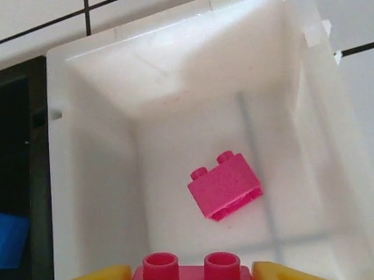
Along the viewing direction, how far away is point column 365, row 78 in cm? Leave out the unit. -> 19.9
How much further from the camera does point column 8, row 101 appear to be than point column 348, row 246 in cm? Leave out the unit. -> 4.1
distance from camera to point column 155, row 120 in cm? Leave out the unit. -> 22.5
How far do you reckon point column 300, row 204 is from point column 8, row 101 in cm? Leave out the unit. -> 16.4
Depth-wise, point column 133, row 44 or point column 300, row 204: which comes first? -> point column 133, row 44
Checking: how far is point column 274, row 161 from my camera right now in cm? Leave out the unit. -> 19.7
